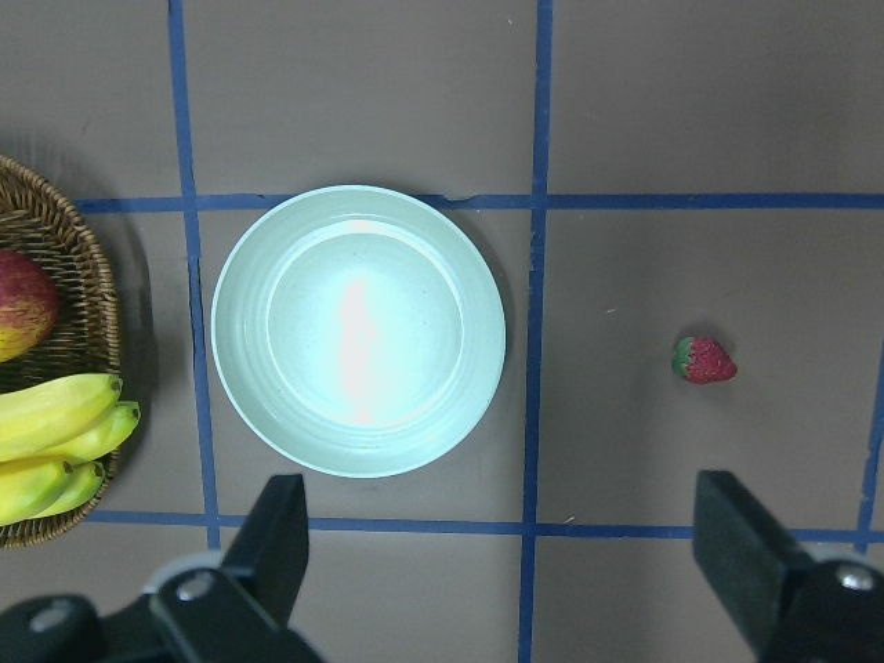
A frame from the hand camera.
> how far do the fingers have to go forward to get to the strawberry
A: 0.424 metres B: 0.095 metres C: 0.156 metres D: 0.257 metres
D: 0.257 metres
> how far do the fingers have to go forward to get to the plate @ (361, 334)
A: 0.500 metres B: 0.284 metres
B: 0.284 metres
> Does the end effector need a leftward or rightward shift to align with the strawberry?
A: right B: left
A: right
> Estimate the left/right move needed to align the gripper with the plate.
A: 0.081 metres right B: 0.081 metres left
B: 0.081 metres left
